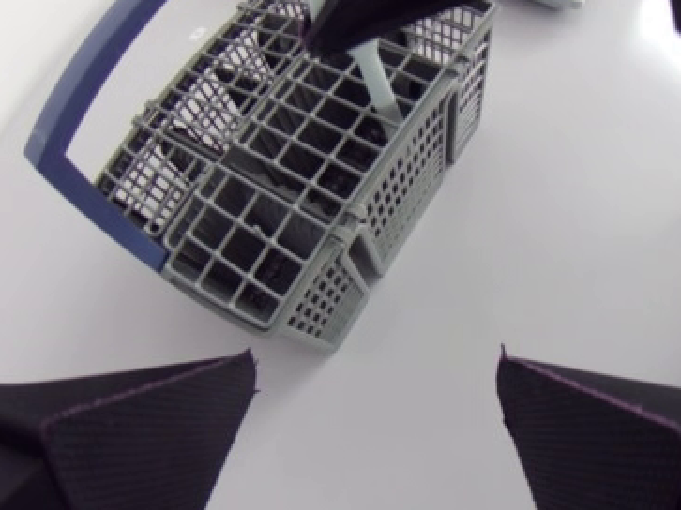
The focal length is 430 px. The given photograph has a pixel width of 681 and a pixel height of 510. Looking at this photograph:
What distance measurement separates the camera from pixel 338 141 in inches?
7.56

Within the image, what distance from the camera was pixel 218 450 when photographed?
0.09m

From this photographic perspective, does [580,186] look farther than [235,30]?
Yes

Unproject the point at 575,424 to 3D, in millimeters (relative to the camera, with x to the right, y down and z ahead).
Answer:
(40, 30, 61)

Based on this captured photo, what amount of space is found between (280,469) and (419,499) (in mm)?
94

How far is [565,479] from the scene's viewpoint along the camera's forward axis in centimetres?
6.3

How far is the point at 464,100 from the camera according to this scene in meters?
0.24

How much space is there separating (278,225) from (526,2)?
35.5 cm

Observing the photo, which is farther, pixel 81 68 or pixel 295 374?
pixel 295 374

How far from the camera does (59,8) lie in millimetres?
454

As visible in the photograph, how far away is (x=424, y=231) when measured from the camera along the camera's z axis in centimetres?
29.2

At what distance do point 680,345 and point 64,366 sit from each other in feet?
1.66

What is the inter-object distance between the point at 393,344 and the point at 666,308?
20.0 cm

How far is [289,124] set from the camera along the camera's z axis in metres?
0.20

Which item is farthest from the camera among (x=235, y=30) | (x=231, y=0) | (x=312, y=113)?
(x=231, y=0)

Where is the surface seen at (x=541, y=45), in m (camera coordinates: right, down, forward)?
(0.178, -0.193, 0.323)

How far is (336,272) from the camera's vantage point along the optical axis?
0.662 feet

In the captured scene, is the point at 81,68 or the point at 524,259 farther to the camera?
the point at 524,259

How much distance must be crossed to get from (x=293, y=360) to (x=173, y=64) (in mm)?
342

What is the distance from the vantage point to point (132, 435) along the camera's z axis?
0.06 metres

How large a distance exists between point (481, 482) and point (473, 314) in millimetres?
112

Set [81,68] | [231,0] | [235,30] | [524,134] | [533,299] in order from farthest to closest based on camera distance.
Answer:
1. [231,0]
2. [524,134]
3. [533,299]
4. [235,30]
5. [81,68]

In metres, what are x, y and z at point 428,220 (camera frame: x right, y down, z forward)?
(0.062, -0.024, 0.293)
